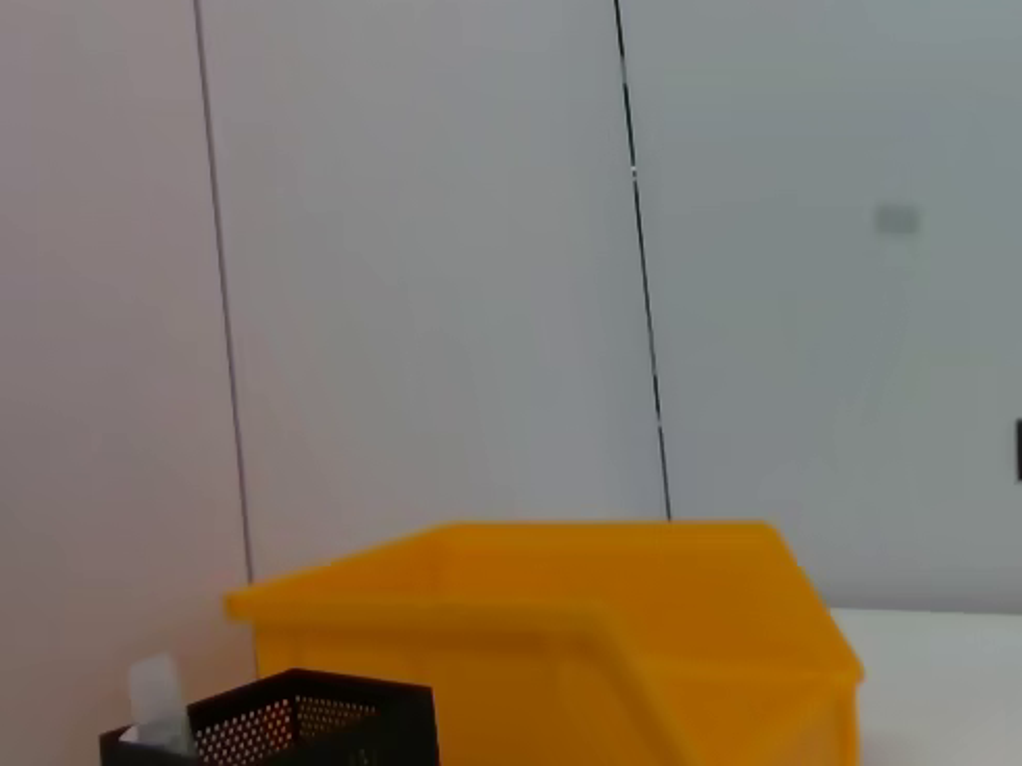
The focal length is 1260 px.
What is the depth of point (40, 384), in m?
0.516
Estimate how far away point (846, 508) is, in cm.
87.5
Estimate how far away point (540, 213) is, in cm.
85.0
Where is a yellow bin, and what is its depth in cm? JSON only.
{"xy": [569, 642], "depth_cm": 43.1}
